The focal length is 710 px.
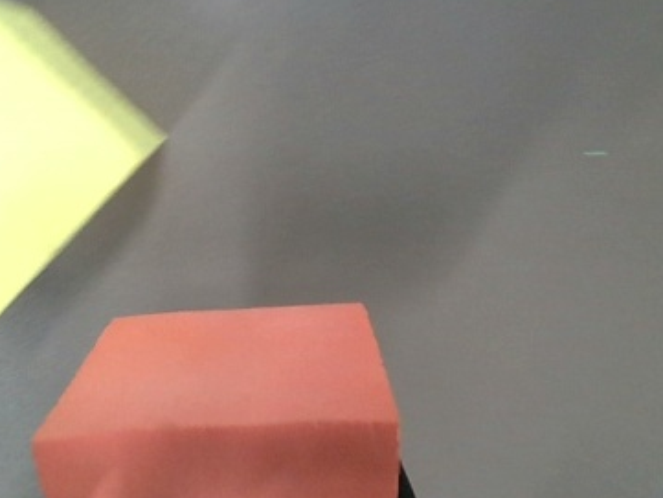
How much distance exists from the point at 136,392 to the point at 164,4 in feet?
0.48

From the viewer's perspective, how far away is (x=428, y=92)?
0.24 meters

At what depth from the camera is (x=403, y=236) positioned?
256 millimetres

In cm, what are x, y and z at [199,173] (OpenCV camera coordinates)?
(-4.6, -2.6, 24.1)

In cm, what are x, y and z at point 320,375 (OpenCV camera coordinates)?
(-0.2, 2.3, 13.2)

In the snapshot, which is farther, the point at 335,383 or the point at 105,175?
the point at 105,175

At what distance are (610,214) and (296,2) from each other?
0.447ft

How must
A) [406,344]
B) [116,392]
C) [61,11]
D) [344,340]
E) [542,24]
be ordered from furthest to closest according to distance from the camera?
[406,344], [542,24], [61,11], [344,340], [116,392]

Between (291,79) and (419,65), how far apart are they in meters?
0.04

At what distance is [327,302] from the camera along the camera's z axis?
25.8cm

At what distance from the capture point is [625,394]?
283mm

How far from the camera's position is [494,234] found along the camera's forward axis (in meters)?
0.26

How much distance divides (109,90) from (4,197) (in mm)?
66

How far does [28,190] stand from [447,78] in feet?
0.47

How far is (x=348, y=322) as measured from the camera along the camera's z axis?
0.16 meters

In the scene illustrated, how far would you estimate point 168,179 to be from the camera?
0.788ft

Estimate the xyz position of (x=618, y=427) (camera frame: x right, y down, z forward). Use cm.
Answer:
(11.1, 6.9, 28.6)

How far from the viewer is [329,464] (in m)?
0.12

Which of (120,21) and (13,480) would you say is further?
(13,480)

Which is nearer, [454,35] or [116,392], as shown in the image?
[116,392]

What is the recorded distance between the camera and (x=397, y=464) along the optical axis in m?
0.12

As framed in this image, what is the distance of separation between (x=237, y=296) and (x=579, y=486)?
0.16m

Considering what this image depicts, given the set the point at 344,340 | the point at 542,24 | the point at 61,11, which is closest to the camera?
the point at 344,340
